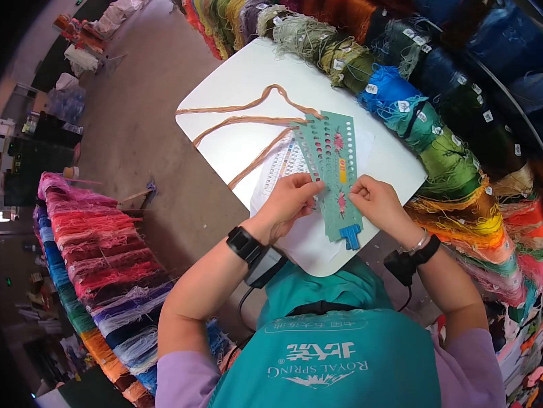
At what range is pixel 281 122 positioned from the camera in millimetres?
420

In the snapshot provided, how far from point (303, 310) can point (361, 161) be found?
0.319m

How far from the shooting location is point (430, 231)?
0.487 metres

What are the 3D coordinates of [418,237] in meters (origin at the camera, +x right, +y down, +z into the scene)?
(0.242, 0.054, 0.283)

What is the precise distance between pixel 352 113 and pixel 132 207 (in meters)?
2.024

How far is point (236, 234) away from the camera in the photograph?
1.011ft

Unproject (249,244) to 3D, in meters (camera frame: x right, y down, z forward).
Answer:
(-0.033, 0.058, 0.303)

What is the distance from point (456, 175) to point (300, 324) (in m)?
0.378

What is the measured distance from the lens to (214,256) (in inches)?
11.74

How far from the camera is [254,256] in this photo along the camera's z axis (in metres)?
0.302

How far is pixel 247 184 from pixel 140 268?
34.15 inches

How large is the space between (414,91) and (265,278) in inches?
17.16

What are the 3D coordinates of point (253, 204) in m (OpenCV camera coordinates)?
(-0.038, 0.000, 0.440)

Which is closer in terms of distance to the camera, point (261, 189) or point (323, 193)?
point (323, 193)

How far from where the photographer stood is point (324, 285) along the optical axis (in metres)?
0.395

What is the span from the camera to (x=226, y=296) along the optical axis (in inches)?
11.67

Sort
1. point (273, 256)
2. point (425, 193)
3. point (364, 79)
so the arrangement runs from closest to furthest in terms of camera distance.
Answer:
point (273, 256) < point (364, 79) < point (425, 193)

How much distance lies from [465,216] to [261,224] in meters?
0.424

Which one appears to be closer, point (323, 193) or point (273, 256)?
point (273, 256)

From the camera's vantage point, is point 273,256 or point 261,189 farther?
point 261,189

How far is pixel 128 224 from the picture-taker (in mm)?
1048

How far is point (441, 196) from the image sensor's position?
0.338 meters

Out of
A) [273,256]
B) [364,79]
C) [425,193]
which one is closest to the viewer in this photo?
[273,256]
